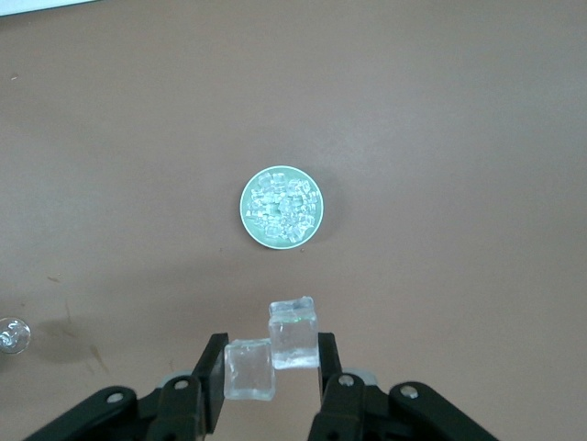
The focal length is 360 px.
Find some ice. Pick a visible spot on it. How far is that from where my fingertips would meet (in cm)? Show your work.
Where the fingertips would meet: pixel (272, 351), depth ≈ 16.4 cm
Ice: pixel (249, 374), depth ≈ 15.7 cm
Forward = object depth - fingertip depth = 15.7 - 16.4 = -0.7 cm
Right of the fingertips ≈ -0.9 cm
Down from the fingertips ≈ 0.8 cm
Straight-line distance = sqrt(forward^2 + right^2 + down^2) = sqrt((-0.7)^2 + (-0.9)^2 + 0.8^2) = 1.4 cm
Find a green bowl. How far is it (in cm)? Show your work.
Position in the image: (292, 174)
Opposite edges: (282, 165), (282, 249)
Size in the image = 249 - 165 = 84 px
True size ≈ 13.8 cm
Distance = focal length * true size / size in the image = 360 * 13.8 / 84 = 59.1 cm
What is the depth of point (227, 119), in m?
0.615
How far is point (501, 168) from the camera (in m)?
0.623
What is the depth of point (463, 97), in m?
0.613
